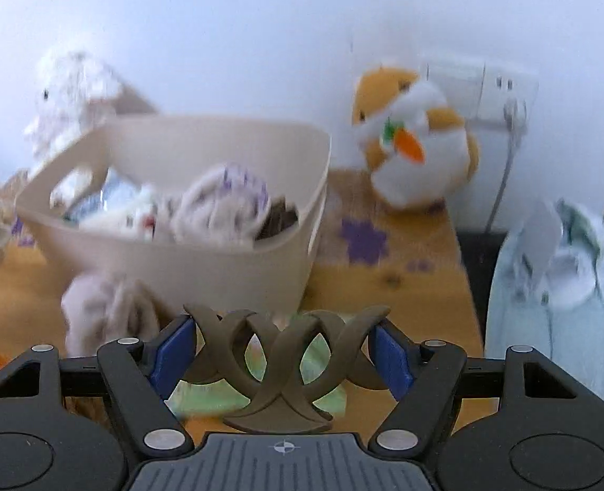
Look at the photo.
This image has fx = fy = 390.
- If I'm looking through this camera, how far away is point (43,380)?
a) 3 centimeters
b) 14 centimeters
c) 7 centimeters
d) 2 centimeters
- c) 7 centimeters
- Please tell me the depth of point (211,424) as seen from the camera.
a) 107 centimeters
b) 51 centimeters
c) 24 centimeters
- c) 24 centimeters
- Estimate how far point (134,253) lies from point (43,380) in the physical scene.
a) 23 centimeters
b) 50 centimeters
- a) 23 centimeters
- What depth would a depth sensor at the camera report for point (126,101)?
a) 51 centimeters
b) 111 centimeters
c) 23 centimeters
- a) 51 centimeters
